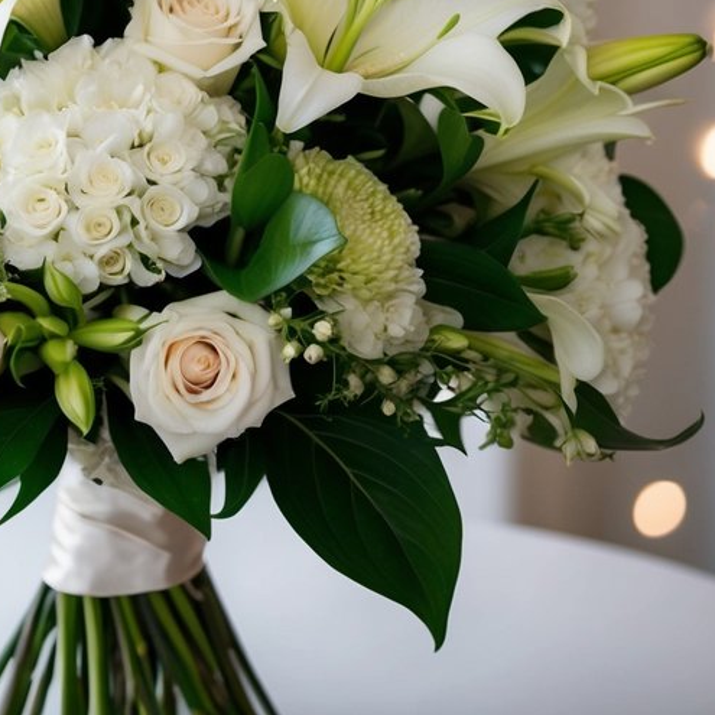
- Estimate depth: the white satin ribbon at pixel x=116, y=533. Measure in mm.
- Maybe 1038 mm.
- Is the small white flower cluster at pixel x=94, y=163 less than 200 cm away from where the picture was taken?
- yes
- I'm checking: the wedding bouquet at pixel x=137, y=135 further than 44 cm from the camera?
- yes
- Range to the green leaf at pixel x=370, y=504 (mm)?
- Somewhere near 942 mm.
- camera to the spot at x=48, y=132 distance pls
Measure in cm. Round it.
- That's 92 cm.
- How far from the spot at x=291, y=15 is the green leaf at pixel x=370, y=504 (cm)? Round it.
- I'd say 19 cm.
